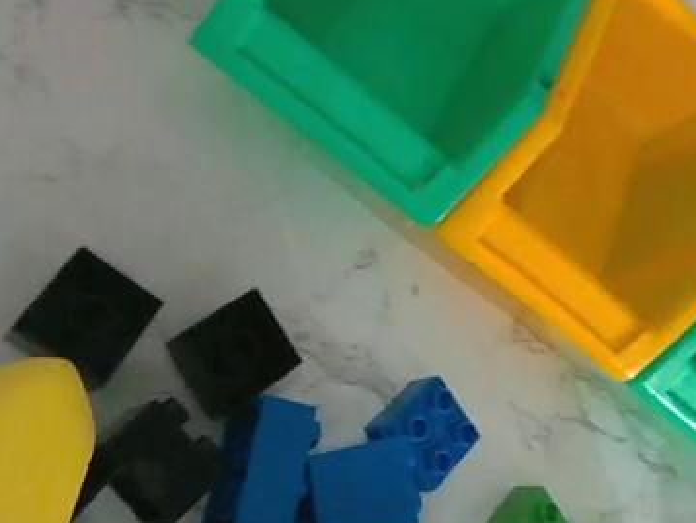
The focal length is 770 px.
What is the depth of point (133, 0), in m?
0.302
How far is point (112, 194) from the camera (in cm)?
27.2
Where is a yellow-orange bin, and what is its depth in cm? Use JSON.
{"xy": [607, 219], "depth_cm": 42.2}
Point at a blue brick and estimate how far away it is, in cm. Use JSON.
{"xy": [363, 500], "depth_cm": 25.7}
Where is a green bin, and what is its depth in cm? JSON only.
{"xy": [402, 18], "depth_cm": 38.3}
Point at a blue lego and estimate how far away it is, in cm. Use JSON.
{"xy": [424, 414], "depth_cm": 29.5}
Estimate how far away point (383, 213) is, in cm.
33.9
